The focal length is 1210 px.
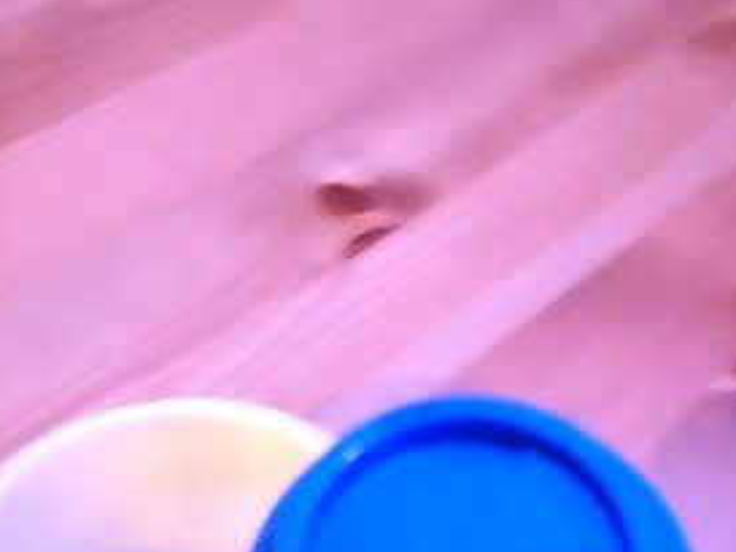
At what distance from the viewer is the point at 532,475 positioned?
10.2cm

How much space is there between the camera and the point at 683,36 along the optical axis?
40.0 centimetres

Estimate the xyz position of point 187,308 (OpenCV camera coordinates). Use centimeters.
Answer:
(-4.9, 0.9, 32.9)

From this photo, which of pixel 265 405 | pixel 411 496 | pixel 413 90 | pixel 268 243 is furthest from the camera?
pixel 413 90

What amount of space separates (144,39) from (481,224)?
126 mm

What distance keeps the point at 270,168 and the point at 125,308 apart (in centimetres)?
6.3

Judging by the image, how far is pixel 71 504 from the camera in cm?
22.4

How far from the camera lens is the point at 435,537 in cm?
9.8

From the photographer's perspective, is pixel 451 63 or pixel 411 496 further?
pixel 451 63

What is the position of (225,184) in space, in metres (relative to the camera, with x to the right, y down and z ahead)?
(-0.041, -0.027, 0.355)

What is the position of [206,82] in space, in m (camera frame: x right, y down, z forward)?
(-0.050, -0.060, 0.380)

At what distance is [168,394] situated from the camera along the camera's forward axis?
0.313 m

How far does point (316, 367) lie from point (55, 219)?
0.088 meters

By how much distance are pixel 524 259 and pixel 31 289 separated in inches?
5.33

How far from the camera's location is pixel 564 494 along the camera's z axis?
100 mm

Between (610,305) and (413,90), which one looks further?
(413,90)

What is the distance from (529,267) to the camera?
1.117 feet

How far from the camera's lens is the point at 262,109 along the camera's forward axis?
1.226 ft

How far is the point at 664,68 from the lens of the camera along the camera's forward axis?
0.390m

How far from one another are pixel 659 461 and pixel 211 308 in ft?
0.409

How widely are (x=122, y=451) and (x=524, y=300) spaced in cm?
14.4

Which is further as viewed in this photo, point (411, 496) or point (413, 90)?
point (413, 90)

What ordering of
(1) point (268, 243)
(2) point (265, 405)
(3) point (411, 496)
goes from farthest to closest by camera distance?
1. (1) point (268, 243)
2. (2) point (265, 405)
3. (3) point (411, 496)
